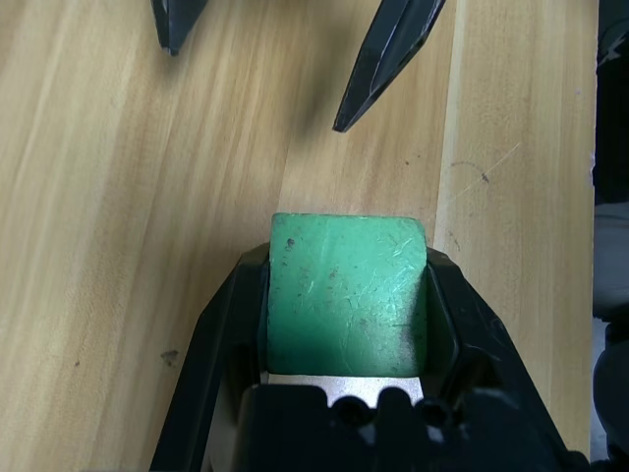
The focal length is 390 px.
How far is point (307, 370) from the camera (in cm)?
9.1
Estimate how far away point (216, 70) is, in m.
0.197
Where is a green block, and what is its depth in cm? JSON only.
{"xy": [347, 293], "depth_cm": 9.5}
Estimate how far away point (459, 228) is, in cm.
20.0
